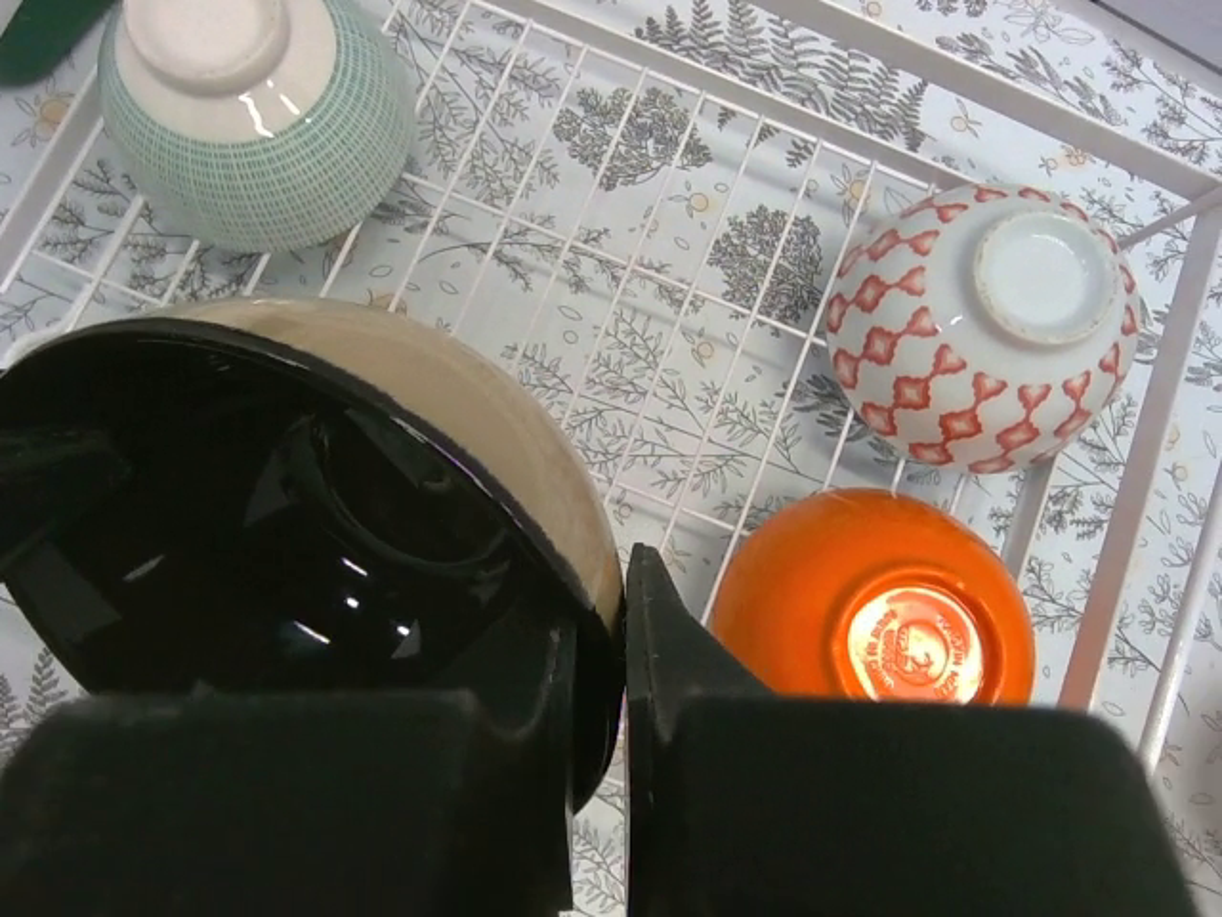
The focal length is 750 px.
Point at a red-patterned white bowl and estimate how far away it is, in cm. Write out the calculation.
Location: (982, 323)
Endpoints: (922, 201), (1047, 453)
Apparent size = √((1047 − 922)² + (453 − 201)²) = 281 px
Real size ≈ 10.4 cm
Distance = focal length × real size / apparent size = 750 × 10.4 / 281 = 27.8 cm
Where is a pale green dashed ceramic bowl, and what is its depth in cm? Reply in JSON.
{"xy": [256, 115], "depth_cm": 24.5}
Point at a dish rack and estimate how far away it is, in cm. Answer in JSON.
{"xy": [638, 67], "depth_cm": 36.0}
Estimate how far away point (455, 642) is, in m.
0.16
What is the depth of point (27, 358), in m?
0.11
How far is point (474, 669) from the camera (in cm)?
8.6
